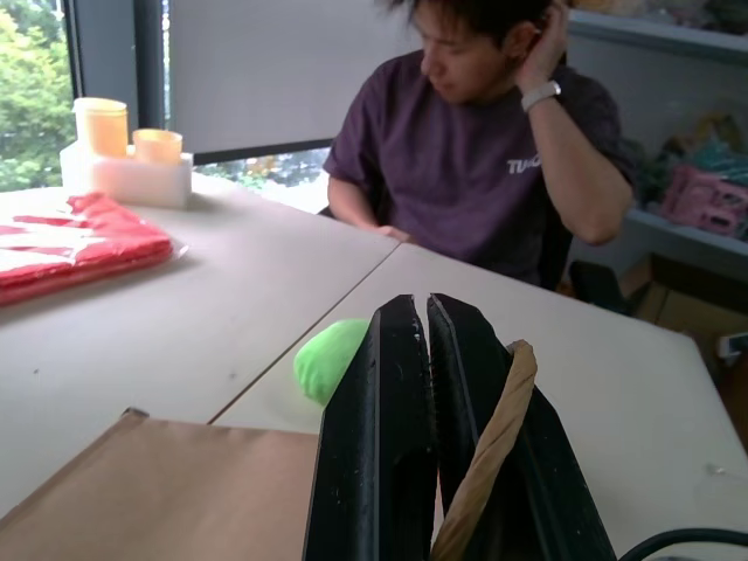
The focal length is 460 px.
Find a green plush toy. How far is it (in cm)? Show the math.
Location: (323, 359)
Endpoints: (304, 393), (344, 320)
Size in the image = sqrt((344 - 304)**2 + (393 - 320)**2) = 83 px
Real size ~ 5.9 cm
Depth = focal length * real size / size in the image = 460 * 5.9 / 83 = 32.7 cm
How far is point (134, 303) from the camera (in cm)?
40.1
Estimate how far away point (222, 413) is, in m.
0.310
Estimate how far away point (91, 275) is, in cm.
41.1
